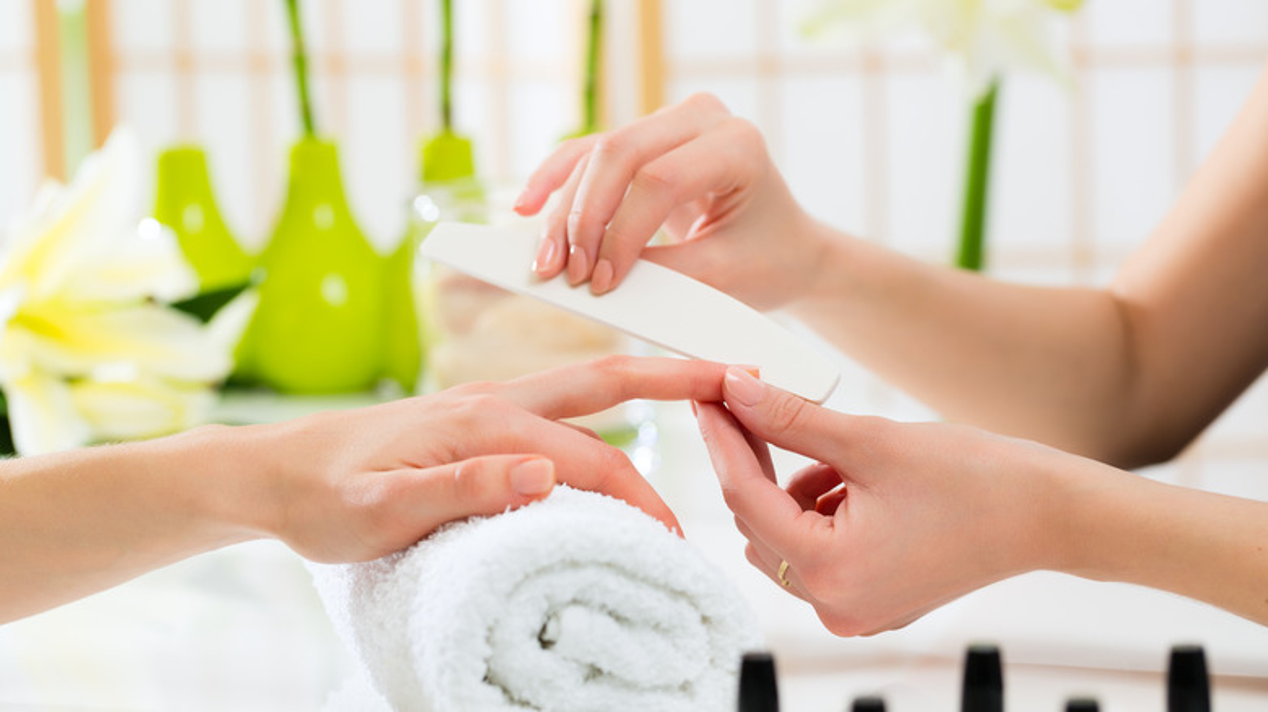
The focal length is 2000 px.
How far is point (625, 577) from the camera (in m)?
0.62
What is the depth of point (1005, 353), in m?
0.99
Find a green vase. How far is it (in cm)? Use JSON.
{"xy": [316, 288], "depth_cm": 117.6}
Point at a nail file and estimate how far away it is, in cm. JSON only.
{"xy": [644, 308], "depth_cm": 75.9}
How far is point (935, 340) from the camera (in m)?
0.97
